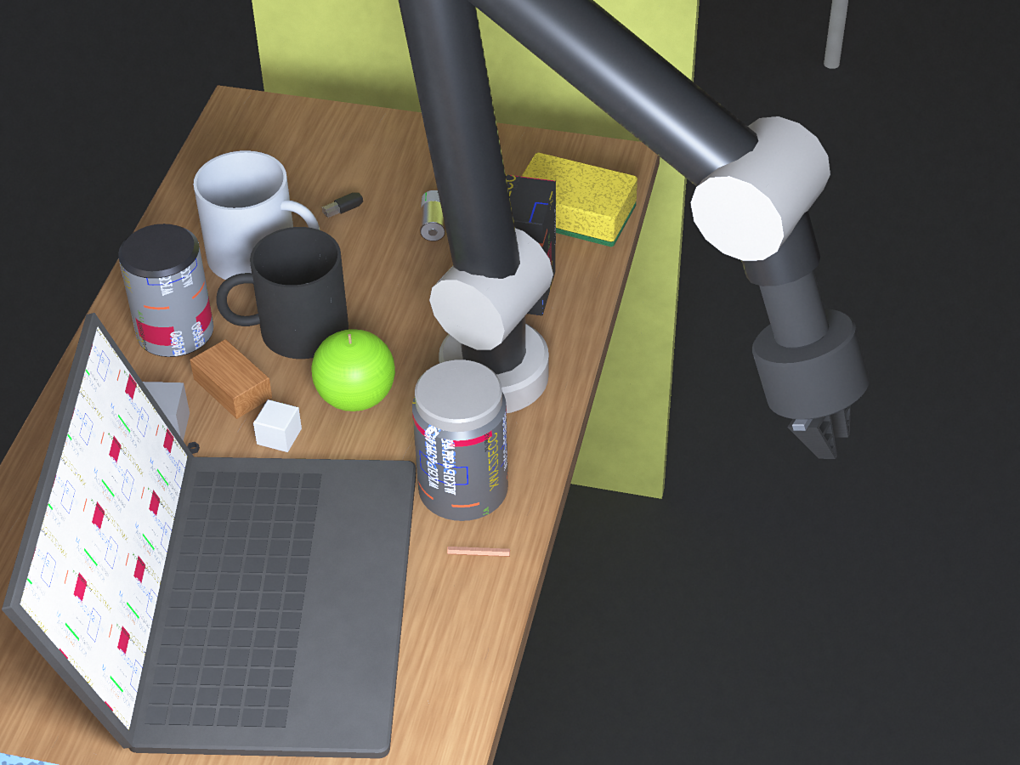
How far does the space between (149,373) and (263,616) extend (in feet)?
1.068

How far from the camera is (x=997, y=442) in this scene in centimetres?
264.9

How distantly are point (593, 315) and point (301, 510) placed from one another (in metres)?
0.365

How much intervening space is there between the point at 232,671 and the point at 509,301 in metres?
0.394

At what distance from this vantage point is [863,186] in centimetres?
305.7

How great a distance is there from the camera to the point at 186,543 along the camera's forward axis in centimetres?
154.6

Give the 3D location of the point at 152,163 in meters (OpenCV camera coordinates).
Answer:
(-0.617, -0.378, 3.126)

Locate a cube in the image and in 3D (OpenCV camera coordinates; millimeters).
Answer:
(277, 426), at (-207, 39, 1616)

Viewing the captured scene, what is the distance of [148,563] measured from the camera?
1494 millimetres

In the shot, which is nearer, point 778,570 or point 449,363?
point 449,363

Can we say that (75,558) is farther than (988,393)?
No

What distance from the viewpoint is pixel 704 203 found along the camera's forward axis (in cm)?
137.5

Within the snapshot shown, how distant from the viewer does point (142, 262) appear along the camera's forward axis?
5.420 ft

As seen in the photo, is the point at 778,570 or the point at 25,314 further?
the point at 25,314

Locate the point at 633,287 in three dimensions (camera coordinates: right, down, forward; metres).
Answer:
(0.157, -0.121, 2.305)

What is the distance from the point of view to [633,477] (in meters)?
2.563

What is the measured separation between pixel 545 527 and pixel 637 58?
1.412 feet

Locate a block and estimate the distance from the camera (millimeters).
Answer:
(231, 378), 1663 millimeters

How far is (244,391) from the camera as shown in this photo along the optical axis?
1651mm
